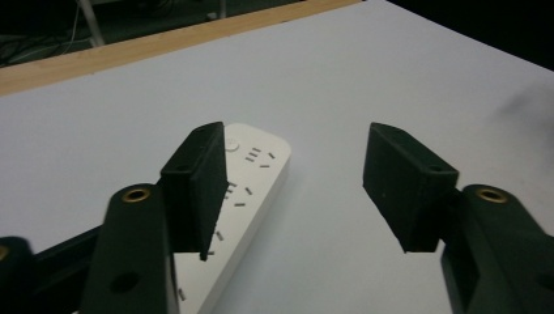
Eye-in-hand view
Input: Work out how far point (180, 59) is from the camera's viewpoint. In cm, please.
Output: Roughly 40 centimetres.
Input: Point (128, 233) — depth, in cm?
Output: Its depth is about 6 centimetres.
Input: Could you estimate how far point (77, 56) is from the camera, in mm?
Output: 403 millimetres, roughly.
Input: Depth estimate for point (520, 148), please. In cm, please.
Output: The depth is 34 centimetres.
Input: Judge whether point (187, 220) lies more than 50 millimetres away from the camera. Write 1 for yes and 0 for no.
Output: 1
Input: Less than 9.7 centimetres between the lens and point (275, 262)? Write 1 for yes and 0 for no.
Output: 0
